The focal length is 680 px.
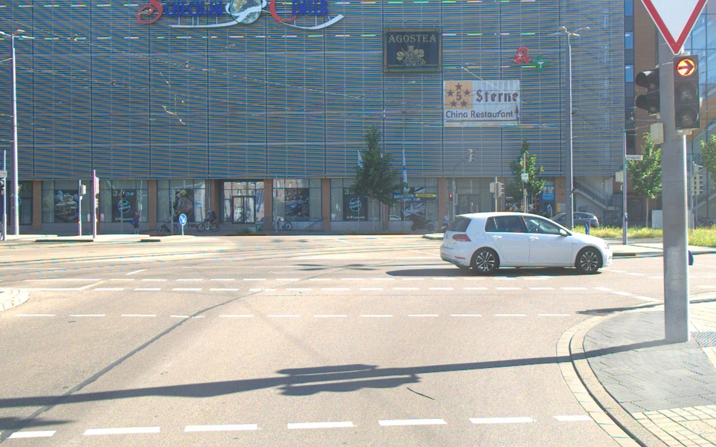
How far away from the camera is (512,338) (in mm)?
8537

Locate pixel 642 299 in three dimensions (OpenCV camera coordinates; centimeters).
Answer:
(510, 130, 1226)

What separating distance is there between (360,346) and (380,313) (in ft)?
7.78

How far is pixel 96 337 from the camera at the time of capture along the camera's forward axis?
319 inches

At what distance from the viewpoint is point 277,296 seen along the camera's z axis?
1200 cm

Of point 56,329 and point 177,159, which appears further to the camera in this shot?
point 177,159

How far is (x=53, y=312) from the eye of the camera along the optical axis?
990cm

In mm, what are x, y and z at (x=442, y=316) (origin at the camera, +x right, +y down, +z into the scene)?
(1230, 1298, 10030)

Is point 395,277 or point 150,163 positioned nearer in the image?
point 395,277

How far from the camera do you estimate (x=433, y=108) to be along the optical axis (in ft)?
205

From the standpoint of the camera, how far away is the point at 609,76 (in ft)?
204

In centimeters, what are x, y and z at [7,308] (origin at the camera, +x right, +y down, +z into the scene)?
(-509, 118, 1001)

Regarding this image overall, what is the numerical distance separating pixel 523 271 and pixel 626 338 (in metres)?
8.44

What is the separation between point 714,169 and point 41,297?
42492 millimetres

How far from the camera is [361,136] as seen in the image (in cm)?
6253

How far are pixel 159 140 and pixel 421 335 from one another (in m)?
58.2

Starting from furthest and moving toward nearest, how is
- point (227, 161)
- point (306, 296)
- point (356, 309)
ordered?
point (227, 161) → point (306, 296) → point (356, 309)

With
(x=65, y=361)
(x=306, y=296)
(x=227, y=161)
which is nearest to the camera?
(x=65, y=361)

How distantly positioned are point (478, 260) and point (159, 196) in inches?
2055

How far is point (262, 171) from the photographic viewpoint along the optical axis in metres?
62.7

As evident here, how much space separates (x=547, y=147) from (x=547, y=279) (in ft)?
161

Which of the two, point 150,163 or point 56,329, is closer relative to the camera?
point 56,329

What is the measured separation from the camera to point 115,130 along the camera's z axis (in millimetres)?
62929
